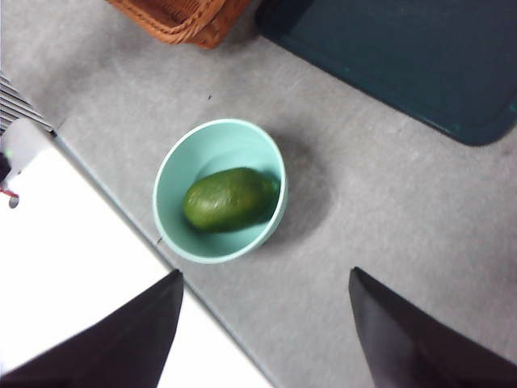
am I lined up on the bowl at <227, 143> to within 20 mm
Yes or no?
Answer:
No
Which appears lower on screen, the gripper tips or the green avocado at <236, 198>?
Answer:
In the image, the gripper tips appear lower than the green avocado at <236, 198>.
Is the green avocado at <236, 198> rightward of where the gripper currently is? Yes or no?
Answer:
No
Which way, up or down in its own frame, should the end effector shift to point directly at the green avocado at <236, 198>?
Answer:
Move down.
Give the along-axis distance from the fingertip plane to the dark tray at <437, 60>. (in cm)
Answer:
22.5 cm or so.
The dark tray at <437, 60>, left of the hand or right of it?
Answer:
Pretty sure it's right.
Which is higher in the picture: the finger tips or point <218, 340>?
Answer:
The finger tips are higher in the picture.
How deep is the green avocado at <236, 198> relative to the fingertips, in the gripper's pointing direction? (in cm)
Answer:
It's 16.9 cm.
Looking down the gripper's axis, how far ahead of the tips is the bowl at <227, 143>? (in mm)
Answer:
Estimated 222 mm.
